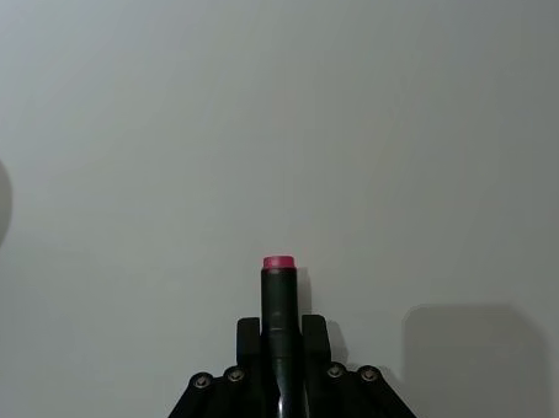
Operator: Does the black pen at pixel <278, 280> lie farther from the camera than the surface at <420, 369>?
Robot: No.
Operator: Measure the surface at <552, 173> to the black pen at pixel <278, 280>, straight line. Tell me briefly.
Robot: About 14.7 centimeters apart.
Operator: Tell me the distance from the viewpoint to the surface at <367, 304>. Answer in a sentence.
Robot: That's 21.2 centimeters.
Operator: Give me the range from the camera to the surface at <166, 278>. Tell me briefly.
Robot: 22.3 centimeters, roughly.
